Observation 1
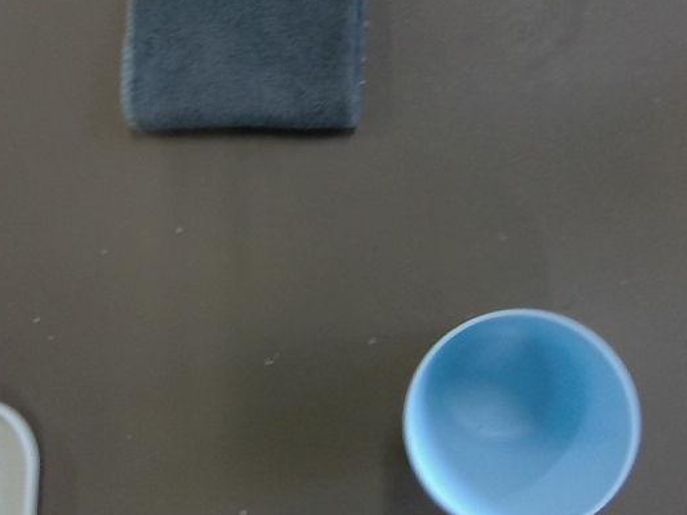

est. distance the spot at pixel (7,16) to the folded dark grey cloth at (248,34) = 0.149 m
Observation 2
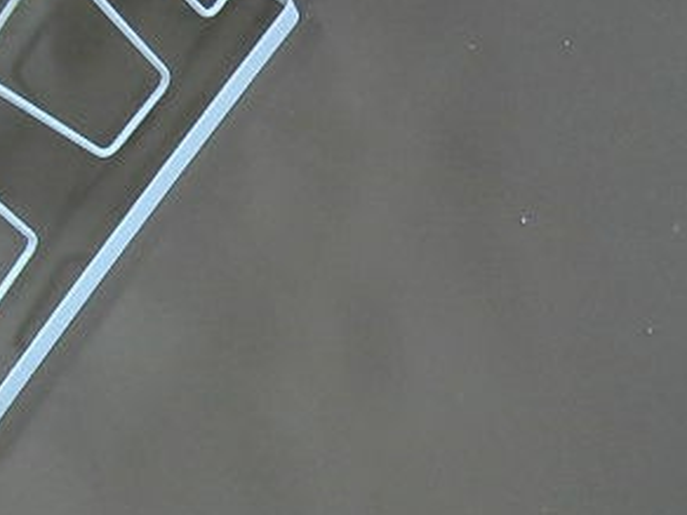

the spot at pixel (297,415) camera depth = 0.435 m
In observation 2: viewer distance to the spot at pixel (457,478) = 0.418 m
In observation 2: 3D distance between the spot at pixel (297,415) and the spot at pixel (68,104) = 0.170 m
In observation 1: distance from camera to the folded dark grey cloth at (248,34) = 0.311 m
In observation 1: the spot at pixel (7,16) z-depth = 0.345 m
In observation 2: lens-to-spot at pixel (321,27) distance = 0.477 m
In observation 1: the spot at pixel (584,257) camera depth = 0.290 m
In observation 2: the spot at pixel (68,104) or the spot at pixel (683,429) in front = the spot at pixel (683,429)
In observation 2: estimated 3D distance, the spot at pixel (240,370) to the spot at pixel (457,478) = 0.098 m
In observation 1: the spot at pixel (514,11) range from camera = 0.299 m
